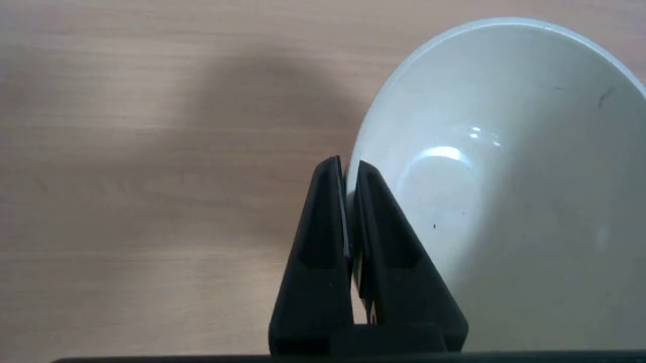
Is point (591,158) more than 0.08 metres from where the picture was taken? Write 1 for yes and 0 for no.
1
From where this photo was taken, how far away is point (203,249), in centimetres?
Its depth is about 21.0 centimetres.
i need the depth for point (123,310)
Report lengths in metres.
About 0.189 metres.
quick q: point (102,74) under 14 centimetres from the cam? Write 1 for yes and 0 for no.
0
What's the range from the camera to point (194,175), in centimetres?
22.4 centimetres, roughly.
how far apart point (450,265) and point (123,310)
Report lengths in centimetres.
Best guess: 18.3 centimetres.
